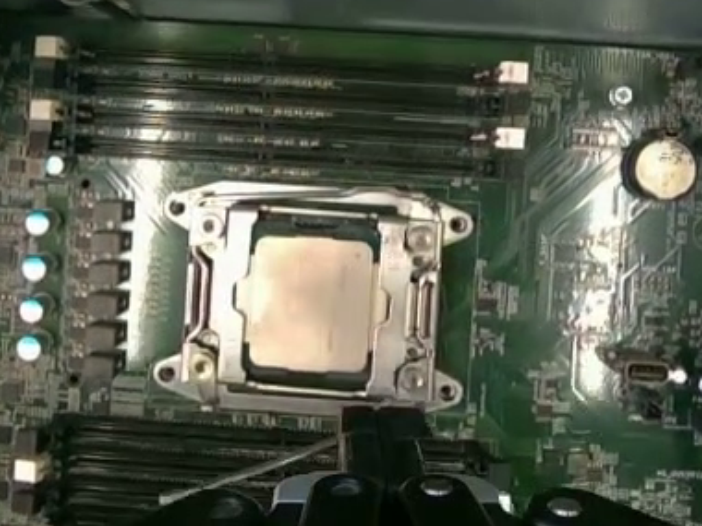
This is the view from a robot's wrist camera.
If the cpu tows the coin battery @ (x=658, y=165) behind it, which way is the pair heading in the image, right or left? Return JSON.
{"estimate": "left"}
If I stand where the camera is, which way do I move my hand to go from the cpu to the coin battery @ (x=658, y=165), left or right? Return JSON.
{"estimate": "right"}
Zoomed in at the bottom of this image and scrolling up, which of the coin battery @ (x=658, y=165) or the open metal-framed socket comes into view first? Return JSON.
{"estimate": "the open metal-framed socket"}
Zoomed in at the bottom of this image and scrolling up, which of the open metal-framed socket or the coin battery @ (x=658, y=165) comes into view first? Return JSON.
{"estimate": "the open metal-framed socket"}
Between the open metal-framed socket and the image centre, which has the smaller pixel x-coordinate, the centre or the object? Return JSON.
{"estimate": "the object"}
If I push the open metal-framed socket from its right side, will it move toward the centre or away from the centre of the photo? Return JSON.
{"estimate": "away from the centre"}
